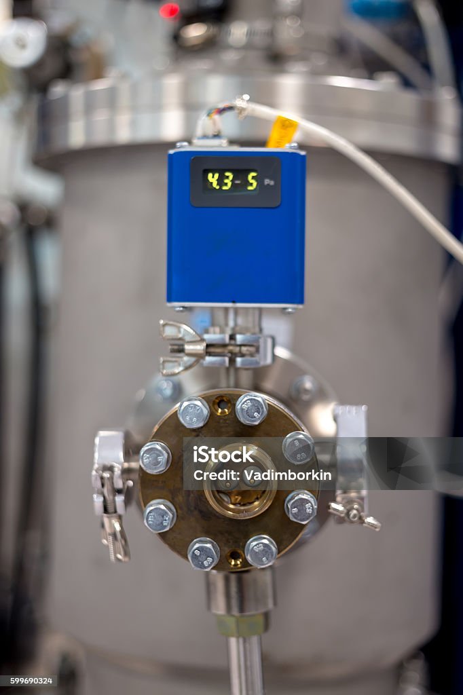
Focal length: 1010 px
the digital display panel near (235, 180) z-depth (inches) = 20
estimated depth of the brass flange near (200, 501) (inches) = 19
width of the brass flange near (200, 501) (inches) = 3
